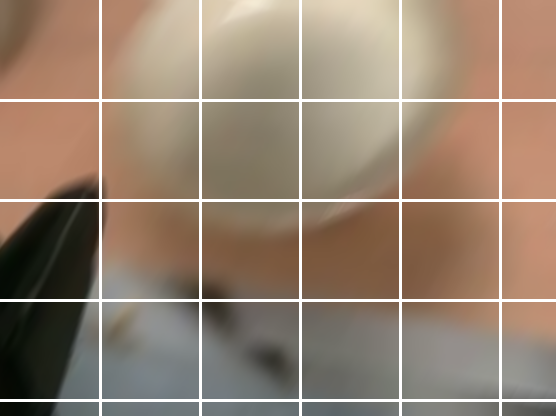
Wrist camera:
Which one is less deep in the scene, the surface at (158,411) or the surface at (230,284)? the surface at (230,284)
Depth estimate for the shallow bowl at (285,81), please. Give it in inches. 11.0 inches
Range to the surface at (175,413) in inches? 40.9 inches
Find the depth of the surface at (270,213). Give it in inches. 9.5 inches
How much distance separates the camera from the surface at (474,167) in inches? 9.6 inches
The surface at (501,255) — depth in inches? 9.0 inches
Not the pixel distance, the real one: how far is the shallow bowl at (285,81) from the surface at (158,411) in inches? 35.3 inches
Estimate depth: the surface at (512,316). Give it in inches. 8.6 inches
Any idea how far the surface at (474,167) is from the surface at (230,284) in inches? 4.4 inches
